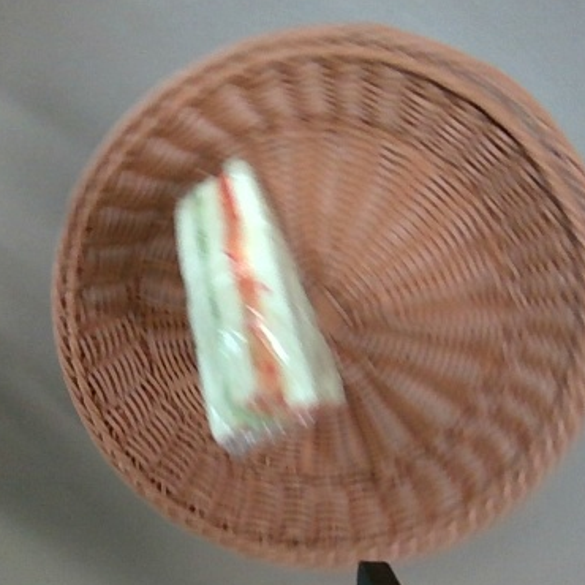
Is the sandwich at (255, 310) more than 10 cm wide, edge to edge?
nope
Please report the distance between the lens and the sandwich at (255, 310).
28.7 cm
